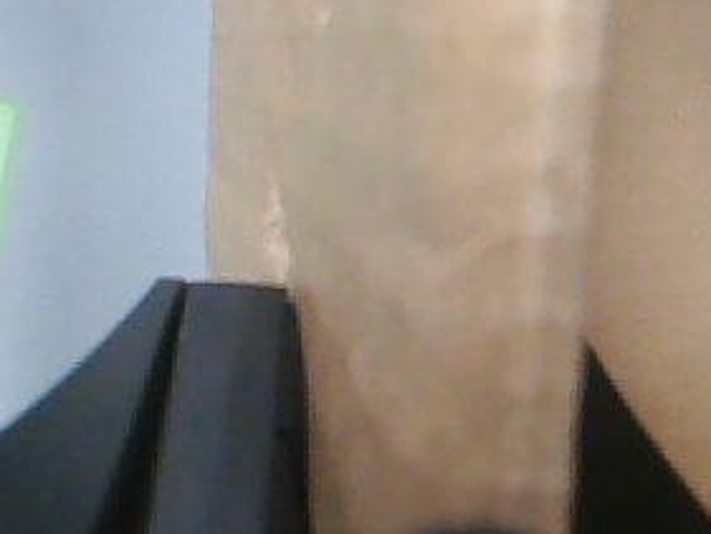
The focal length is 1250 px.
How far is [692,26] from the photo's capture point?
318mm

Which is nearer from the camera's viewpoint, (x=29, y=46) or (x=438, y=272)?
(x=438, y=272)

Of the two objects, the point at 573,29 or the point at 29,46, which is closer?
the point at 573,29

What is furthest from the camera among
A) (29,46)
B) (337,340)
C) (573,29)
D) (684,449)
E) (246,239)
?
(29,46)

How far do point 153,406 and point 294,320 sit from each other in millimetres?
18

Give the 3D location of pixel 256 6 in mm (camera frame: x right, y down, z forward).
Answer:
(-13, -34, 164)

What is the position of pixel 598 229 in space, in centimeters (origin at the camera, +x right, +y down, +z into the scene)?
(6.2, -1.0, 32.6)

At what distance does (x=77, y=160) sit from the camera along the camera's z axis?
50.86 inches

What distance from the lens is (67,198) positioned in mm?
1276

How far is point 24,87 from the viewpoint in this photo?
1315 mm

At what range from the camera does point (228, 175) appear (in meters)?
0.181

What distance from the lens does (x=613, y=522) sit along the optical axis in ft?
0.275

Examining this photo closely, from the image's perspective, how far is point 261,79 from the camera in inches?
6.11

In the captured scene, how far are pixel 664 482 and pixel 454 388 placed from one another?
19 millimetres

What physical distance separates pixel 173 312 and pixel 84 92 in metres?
1.252

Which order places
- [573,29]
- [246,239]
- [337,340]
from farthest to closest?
[246,239] > [337,340] > [573,29]

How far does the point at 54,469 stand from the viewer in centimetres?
8.4

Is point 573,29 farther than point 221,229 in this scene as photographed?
No

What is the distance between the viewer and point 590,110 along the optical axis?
7.2 cm

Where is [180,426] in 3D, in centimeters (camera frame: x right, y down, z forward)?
(-1.3, 1.2, 9.8)

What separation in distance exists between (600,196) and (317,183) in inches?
8.63
